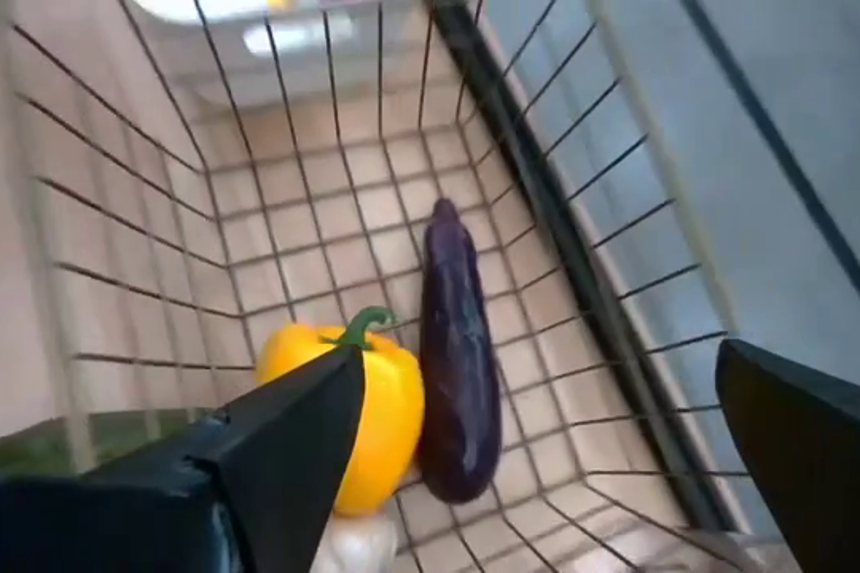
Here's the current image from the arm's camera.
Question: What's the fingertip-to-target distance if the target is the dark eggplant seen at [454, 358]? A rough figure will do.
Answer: 6 inches

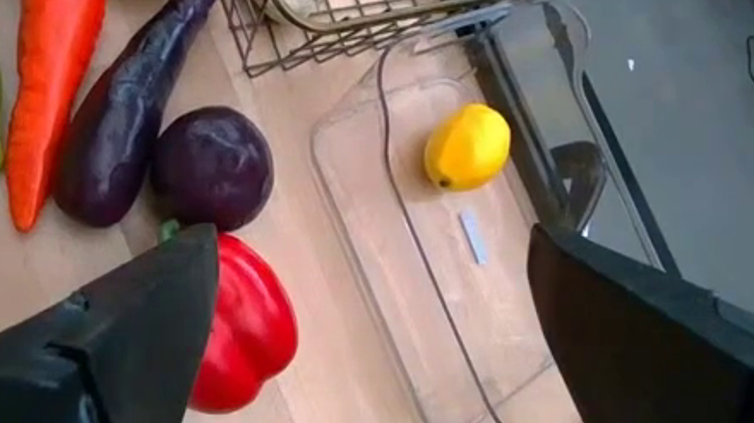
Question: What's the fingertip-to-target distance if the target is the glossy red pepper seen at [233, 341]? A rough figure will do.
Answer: 7 inches

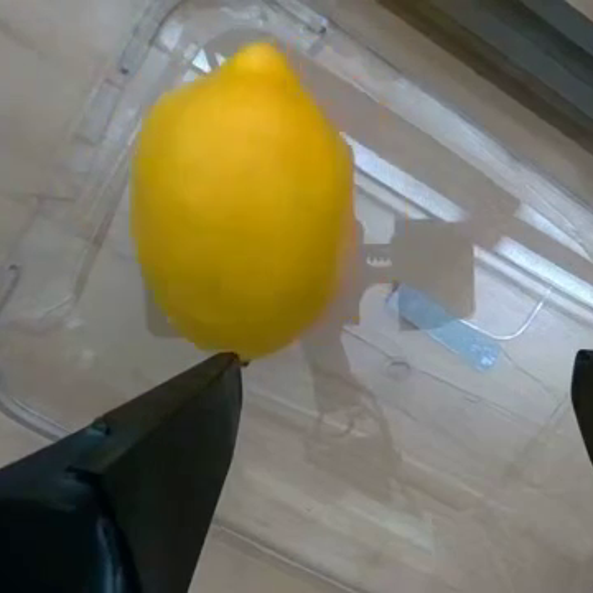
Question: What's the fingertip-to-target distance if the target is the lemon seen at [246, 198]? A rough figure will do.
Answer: 2 inches

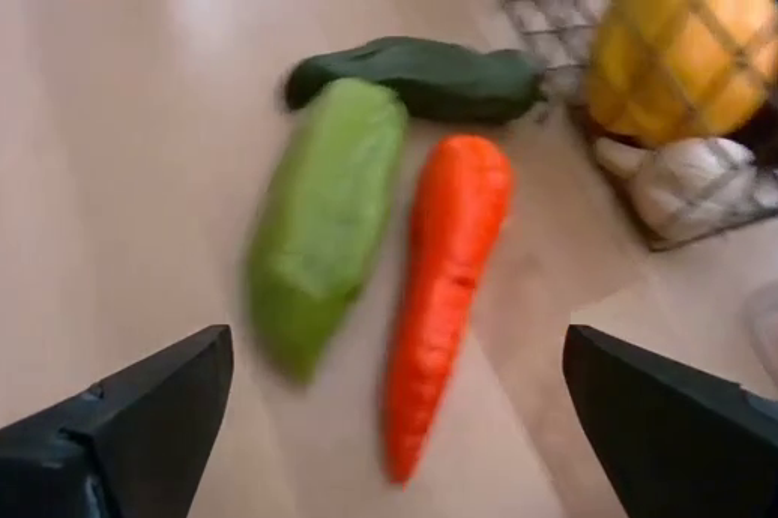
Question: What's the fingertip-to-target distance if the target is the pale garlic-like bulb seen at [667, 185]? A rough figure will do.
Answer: 8 inches

